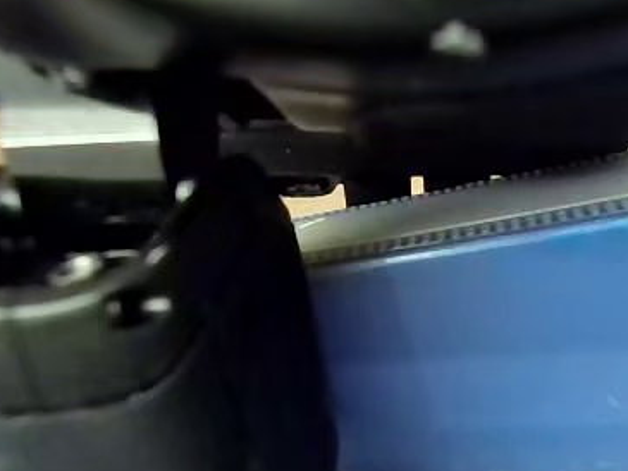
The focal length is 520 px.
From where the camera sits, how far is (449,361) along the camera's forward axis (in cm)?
6.8

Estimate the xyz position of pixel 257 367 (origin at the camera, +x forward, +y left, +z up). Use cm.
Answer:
(5.9, 0.6, -1.5)

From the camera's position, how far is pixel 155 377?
0.165 feet

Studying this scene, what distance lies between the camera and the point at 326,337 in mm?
73

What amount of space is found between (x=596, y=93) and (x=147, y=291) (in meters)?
0.053

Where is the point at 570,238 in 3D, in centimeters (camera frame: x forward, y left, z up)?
(6.0, -3.1, 0.0)

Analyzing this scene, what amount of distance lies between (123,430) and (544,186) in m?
0.060

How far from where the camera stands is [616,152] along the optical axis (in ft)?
0.229

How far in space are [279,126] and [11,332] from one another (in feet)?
0.128

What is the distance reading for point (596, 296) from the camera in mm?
61

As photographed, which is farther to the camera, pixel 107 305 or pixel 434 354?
pixel 434 354

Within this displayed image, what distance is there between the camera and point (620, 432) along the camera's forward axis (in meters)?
0.066

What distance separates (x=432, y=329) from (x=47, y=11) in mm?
53

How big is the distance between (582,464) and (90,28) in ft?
0.264

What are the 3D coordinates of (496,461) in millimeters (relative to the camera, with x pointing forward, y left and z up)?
(72, -27, -34)

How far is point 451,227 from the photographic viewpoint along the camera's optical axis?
6.6cm

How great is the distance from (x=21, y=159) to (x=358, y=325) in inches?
1.70

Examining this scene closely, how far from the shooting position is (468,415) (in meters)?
0.070

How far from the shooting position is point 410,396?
72 millimetres
